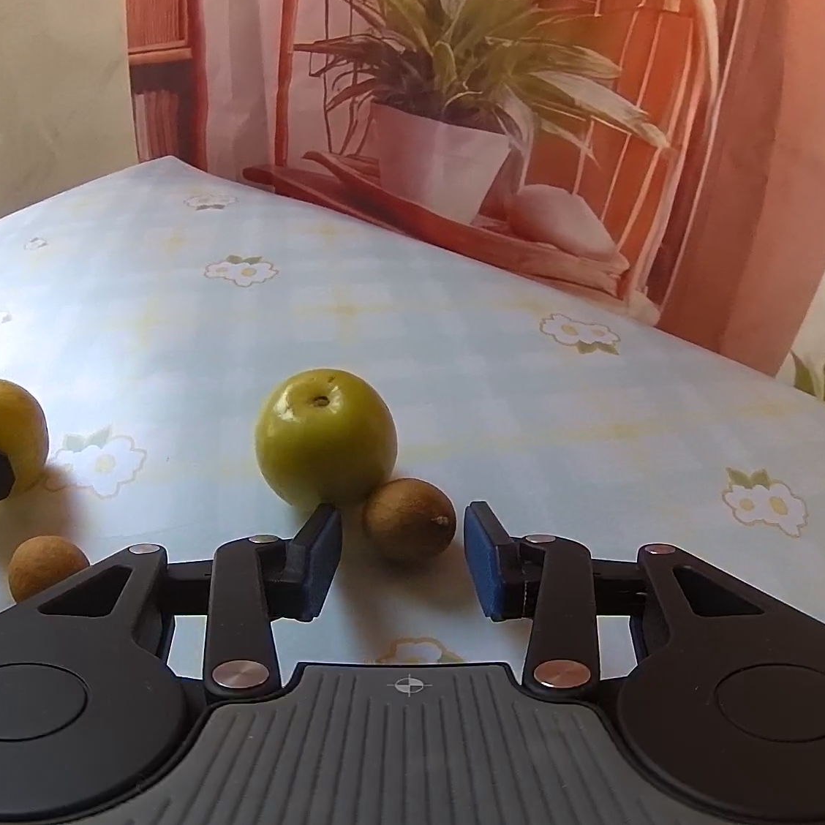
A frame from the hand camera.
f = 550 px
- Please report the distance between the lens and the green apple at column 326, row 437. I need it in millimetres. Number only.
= 163
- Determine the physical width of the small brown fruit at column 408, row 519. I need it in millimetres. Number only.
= 27
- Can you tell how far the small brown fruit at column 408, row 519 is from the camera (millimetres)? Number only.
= 158
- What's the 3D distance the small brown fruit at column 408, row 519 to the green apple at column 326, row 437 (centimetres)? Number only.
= 3.5
